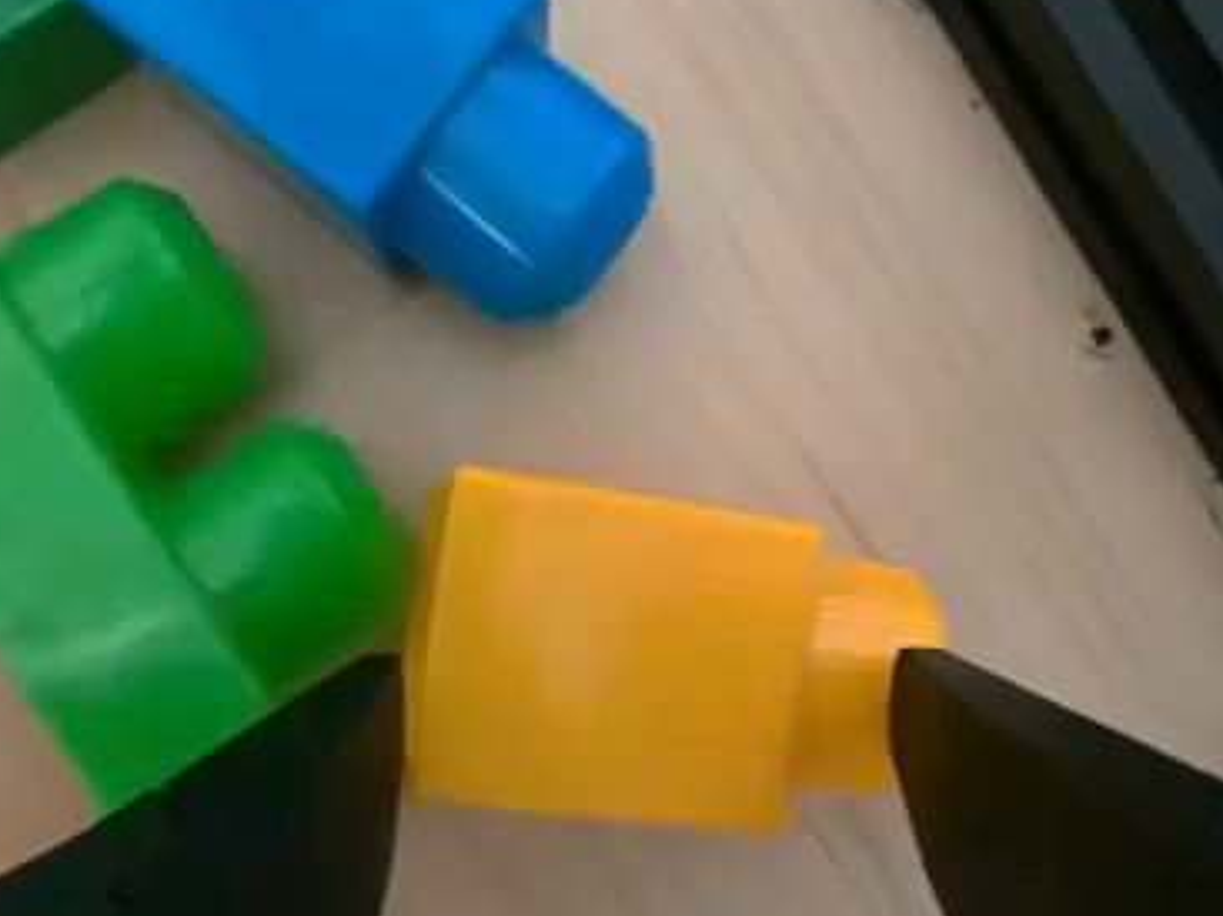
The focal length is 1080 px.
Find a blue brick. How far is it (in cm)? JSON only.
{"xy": [369, 68], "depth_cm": 10.3}
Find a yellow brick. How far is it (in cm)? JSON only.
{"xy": [616, 653], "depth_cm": 10.2}
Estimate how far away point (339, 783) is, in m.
0.081
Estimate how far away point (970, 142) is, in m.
0.134
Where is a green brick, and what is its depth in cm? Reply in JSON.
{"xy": [85, 473], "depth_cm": 10.3}
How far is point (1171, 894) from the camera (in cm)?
6.5
